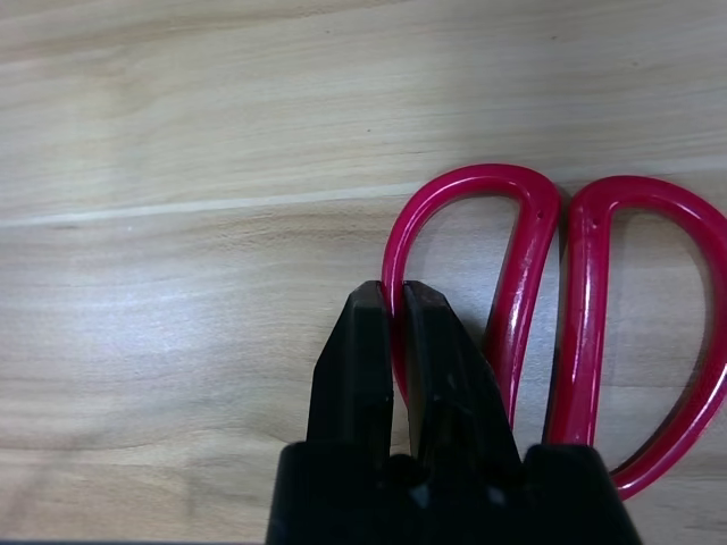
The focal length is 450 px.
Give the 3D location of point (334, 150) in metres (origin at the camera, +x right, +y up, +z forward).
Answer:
(-0.008, 0.039, 0.140)

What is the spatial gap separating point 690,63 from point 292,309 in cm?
13.2

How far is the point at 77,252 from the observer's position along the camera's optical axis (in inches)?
5.98

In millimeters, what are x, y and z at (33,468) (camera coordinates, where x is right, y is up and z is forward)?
(-101, -60, 138)

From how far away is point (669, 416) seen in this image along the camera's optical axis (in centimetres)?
11.0

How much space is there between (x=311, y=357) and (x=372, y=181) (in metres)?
0.055

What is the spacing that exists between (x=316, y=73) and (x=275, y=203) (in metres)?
0.046

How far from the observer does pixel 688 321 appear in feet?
0.365

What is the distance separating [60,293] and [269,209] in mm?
77

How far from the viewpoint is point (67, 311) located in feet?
0.485

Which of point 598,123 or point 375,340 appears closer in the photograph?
point 375,340

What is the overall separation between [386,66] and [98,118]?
0.346 ft

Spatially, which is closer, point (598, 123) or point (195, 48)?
point (598, 123)

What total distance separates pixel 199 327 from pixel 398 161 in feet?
0.259

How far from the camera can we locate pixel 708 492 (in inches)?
4.11

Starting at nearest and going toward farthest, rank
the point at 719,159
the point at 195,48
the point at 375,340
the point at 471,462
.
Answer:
the point at 471,462, the point at 375,340, the point at 719,159, the point at 195,48

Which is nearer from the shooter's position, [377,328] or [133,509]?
[377,328]

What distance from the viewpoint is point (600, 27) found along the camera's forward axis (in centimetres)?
13.0

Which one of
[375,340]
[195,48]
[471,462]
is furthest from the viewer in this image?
[195,48]

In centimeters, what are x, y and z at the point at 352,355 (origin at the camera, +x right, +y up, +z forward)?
(-0.2, -1.6, 8.9)

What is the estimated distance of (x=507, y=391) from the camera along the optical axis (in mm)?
109

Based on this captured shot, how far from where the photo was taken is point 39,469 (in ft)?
0.453

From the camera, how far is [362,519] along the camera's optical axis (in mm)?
53
